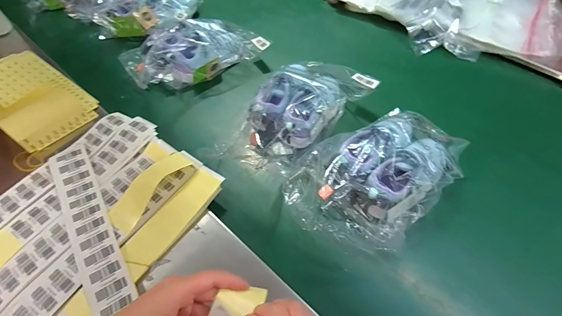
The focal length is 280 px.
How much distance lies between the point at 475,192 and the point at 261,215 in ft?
1.899

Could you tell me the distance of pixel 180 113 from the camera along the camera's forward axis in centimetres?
60.8

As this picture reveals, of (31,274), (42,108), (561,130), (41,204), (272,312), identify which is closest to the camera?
(272,312)

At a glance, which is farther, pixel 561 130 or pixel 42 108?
pixel 561 130

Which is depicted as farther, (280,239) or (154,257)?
(280,239)

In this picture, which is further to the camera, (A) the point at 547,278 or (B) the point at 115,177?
(A) the point at 547,278

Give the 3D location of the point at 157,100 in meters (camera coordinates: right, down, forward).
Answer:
(-0.276, -0.129, 0.632)

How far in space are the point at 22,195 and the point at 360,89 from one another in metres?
0.603

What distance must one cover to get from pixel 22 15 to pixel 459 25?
1268mm

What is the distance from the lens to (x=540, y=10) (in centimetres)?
72.3

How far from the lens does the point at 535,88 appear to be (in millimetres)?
666

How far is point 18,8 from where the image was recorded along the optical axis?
86.3 centimetres

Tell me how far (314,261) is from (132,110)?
494 mm

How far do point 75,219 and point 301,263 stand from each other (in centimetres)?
34.7

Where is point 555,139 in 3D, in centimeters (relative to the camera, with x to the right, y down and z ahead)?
(62.7, -4.2, 64.3)

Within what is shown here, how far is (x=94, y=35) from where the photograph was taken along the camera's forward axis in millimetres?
788

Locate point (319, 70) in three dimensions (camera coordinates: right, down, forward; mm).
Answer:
(82, -185, 597)

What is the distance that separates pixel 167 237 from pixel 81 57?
1.875 feet

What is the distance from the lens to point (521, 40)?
26.51 inches

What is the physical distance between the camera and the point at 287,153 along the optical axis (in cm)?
54.2

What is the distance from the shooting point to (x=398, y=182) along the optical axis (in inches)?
17.04

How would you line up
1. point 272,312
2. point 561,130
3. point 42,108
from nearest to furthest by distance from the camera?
point 272,312 < point 42,108 < point 561,130

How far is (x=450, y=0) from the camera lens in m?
0.720
